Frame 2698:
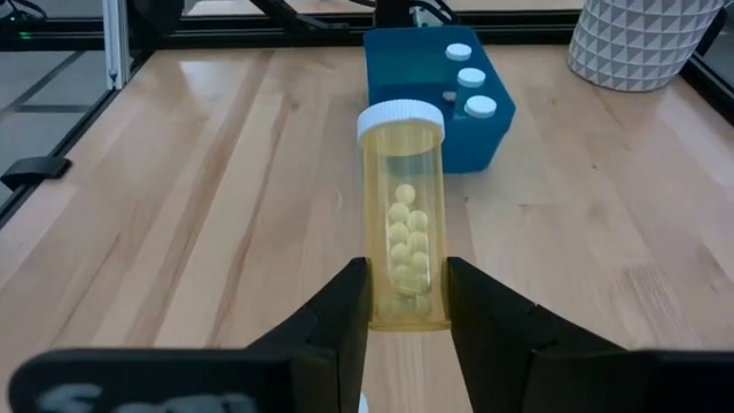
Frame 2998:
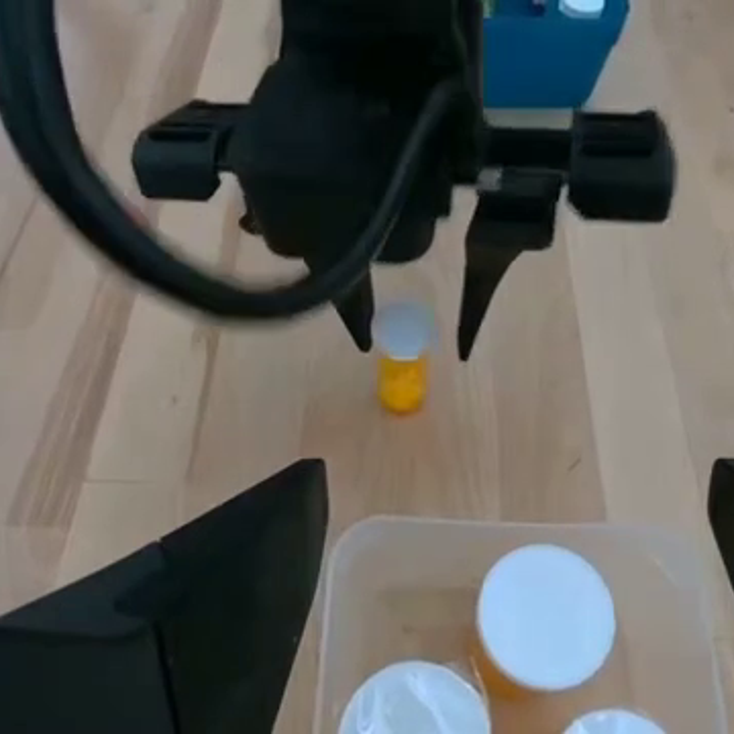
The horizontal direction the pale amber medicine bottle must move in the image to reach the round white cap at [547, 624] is right.
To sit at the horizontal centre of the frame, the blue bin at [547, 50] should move left.
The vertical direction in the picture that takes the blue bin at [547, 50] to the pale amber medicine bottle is down.
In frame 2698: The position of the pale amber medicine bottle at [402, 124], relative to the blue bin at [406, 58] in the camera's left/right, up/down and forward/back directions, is 35 mm to the left, 155 mm down and 337 mm back.
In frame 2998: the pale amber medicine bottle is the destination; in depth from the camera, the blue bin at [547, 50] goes closer
